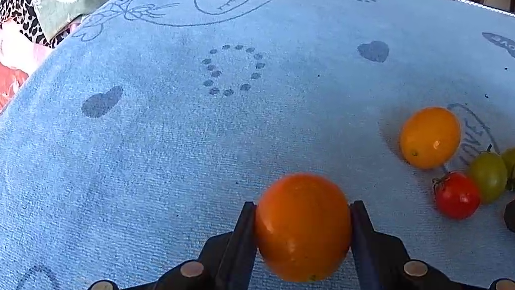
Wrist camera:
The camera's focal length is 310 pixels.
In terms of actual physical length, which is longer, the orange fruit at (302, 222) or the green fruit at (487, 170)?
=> The orange fruit.
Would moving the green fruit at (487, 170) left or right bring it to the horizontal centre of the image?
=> Left.
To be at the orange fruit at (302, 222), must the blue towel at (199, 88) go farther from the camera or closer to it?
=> Closer.
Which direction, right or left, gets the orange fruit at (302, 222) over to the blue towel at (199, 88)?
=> Left.
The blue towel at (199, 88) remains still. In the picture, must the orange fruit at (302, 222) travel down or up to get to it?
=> Up.
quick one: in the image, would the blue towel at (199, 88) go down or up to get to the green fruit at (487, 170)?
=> Down.
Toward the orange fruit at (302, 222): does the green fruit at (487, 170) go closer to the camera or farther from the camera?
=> Closer.
